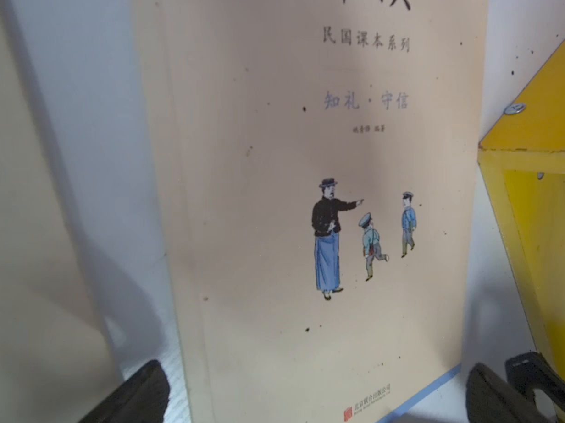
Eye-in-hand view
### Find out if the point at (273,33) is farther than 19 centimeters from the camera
no

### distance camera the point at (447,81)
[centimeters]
14.4

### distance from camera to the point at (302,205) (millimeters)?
121

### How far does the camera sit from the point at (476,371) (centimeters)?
8.6

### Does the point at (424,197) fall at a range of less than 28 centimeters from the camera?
yes

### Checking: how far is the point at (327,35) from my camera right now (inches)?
4.4

